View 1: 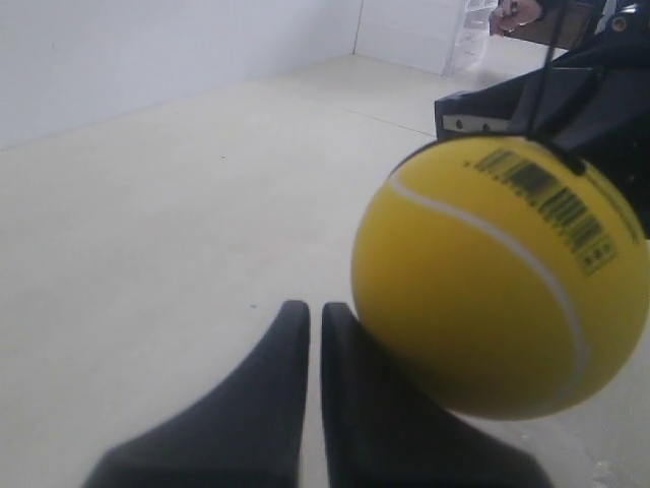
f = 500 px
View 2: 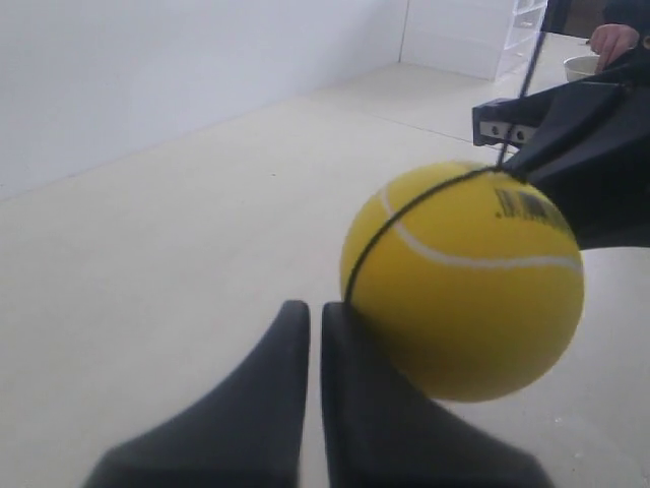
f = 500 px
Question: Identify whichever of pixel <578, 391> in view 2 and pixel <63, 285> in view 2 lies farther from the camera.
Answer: Pixel <63, 285> in view 2

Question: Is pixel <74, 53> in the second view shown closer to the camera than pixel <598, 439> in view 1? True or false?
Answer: False

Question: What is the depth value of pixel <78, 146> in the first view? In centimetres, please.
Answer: 56.7 cm

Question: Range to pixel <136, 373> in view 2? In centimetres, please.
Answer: 34.2 cm

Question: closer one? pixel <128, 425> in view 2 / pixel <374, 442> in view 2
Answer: Pixel <374, 442> in view 2

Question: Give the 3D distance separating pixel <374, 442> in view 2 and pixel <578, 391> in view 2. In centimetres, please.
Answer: 34.8 cm

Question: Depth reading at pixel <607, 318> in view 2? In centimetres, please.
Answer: 41.8 cm

